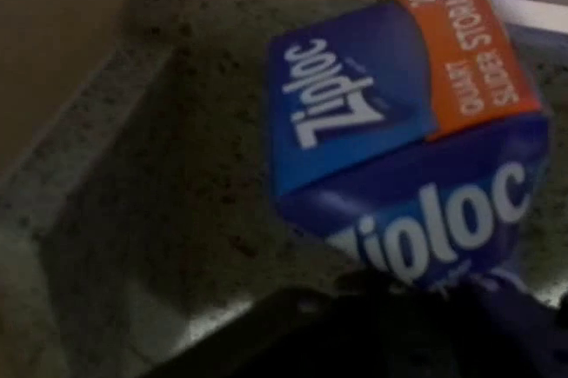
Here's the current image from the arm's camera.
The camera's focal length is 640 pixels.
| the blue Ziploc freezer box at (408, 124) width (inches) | 2.1 |
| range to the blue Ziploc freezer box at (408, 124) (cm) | 11.9 |
